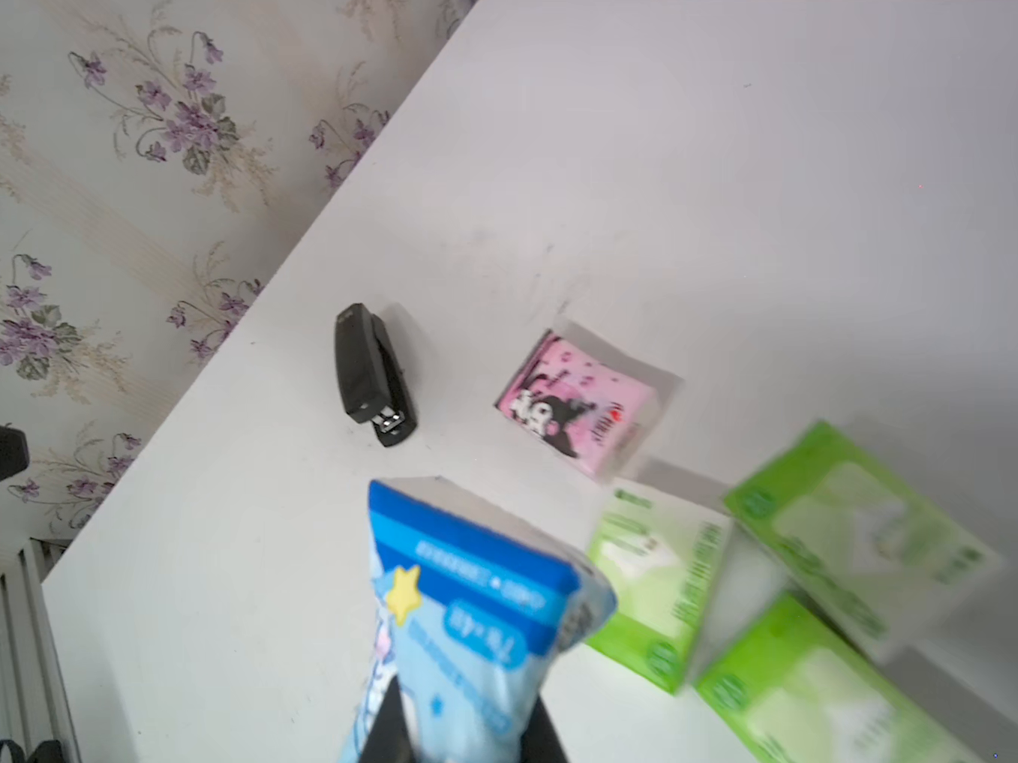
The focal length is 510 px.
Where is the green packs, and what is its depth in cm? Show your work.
Pixel: (850, 529)
Opposite edges: (805, 590), (910, 487)
Size in the image = √((910 - 805)² + (590 - 487)²) = 147 px
Actual size ≈ 5.2 cm
Distance = focal length · actual size / size in the image = 510 · 5.2 / 147 = 18.0 cm
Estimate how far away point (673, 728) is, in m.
0.216
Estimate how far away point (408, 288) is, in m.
0.399
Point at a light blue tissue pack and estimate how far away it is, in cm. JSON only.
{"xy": [466, 591], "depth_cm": 7.7}
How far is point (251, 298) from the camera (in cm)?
56.3
